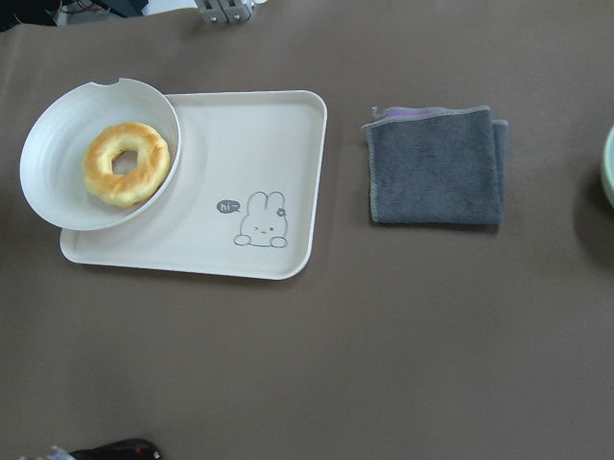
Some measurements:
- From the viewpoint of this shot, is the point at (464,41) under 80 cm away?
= yes
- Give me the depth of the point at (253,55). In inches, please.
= 21.9
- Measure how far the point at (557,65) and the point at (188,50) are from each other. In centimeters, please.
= 44.1
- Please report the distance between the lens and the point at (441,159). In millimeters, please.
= 443
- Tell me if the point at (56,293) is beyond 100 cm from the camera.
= no
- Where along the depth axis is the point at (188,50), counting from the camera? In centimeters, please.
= 58.8
